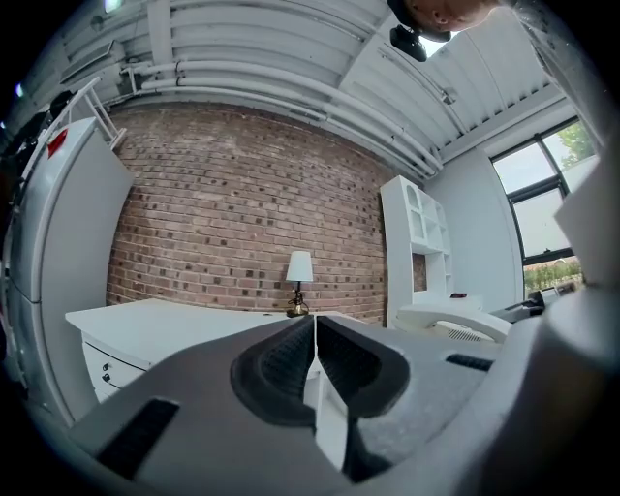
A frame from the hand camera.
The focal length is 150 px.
How far is the surface at (227, 129) from where the picture was taken? No need to be exact. Write numbers in words. -> Ninety-one centimetres.
Estimate how far from the lens the surface at (228, 182) is. No need to be exact. Write numbers in words. -> Eighty-seven centimetres.
Which is the more distant of the surface at (413, 200) and the surface at (380, 153)? -> The surface at (380, 153).
